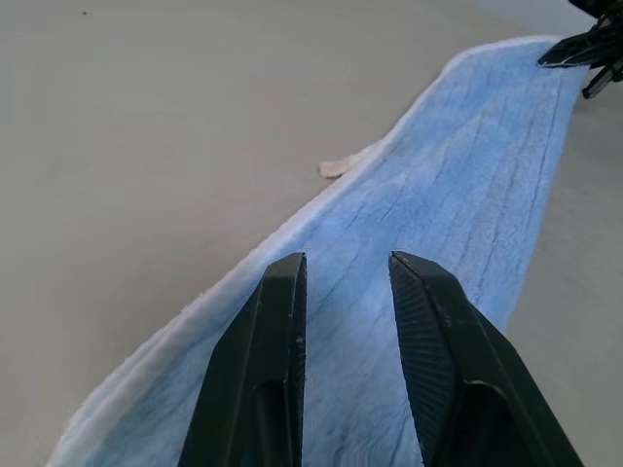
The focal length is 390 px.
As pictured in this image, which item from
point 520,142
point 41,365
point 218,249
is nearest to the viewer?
point 41,365

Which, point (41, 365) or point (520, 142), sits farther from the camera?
point (520, 142)

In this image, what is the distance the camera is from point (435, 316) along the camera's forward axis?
69 mm

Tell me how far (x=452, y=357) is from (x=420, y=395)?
0.052ft

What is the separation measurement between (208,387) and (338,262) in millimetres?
101

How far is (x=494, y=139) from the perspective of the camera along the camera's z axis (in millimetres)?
245

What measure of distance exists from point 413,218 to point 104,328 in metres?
0.139

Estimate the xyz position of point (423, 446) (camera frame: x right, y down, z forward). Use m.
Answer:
(0.021, 0.040, 0.071)

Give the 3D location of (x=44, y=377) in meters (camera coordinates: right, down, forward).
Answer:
(-0.089, 0.048, 0.127)

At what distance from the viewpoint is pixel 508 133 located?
0.252 m

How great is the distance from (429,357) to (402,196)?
13.1 centimetres

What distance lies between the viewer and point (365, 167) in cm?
20.9

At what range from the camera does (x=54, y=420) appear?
0.118 m

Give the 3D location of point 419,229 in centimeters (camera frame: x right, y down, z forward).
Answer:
(5.0, -0.3, 18.1)

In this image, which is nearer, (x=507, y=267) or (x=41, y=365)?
(x=41, y=365)

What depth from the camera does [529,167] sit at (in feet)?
0.777

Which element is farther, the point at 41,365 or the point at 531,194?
the point at 531,194

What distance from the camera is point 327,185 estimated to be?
0.227 m

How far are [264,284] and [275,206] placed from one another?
130 millimetres

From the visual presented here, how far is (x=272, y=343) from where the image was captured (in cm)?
6.4

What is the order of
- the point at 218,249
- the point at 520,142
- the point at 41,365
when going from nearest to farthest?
1. the point at 41,365
2. the point at 218,249
3. the point at 520,142

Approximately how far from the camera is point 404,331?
0.086 meters

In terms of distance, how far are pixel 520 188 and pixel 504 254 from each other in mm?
55
